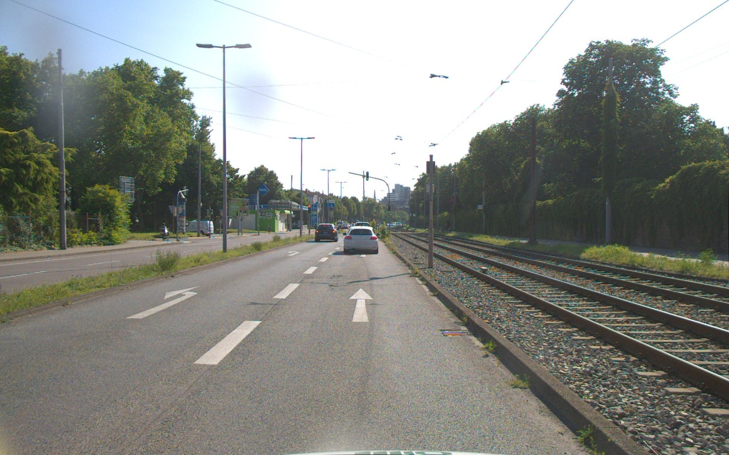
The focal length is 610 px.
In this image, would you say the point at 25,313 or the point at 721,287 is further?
the point at 721,287

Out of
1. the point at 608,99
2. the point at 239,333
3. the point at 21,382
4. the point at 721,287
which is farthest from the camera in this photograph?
the point at 608,99

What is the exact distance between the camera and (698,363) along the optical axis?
22.0ft

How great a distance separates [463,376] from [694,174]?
985 inches

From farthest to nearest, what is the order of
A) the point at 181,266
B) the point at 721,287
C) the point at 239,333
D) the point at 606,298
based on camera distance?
the point at 181,266
the point at 721,287
the point at 606,298
the point at 239,333

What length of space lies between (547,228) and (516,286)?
35285 millimetres

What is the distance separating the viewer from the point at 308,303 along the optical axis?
11914 mm

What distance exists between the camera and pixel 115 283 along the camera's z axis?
1372cm

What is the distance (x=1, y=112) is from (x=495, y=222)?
5586 cm

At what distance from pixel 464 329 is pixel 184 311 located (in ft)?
15.8

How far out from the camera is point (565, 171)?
146ft

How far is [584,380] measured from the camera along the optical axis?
232 inches

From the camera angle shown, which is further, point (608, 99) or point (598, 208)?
point (598, 208)

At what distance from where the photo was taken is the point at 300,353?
7331 millimetres

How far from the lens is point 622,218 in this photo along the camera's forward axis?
35.1 m

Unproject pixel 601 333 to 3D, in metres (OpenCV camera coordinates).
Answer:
(3.05, 1.38, 8.11)

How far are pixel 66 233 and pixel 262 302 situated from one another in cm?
2759

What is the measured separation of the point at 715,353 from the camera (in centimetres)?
730

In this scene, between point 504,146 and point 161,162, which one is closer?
point 504,146

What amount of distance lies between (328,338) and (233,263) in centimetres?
1509

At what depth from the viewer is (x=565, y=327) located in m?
8.97

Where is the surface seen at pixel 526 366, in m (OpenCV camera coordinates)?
(1.64, 1.43, 6.47)

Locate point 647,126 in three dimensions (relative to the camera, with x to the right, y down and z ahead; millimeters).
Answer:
(17223, -5791, 38123)
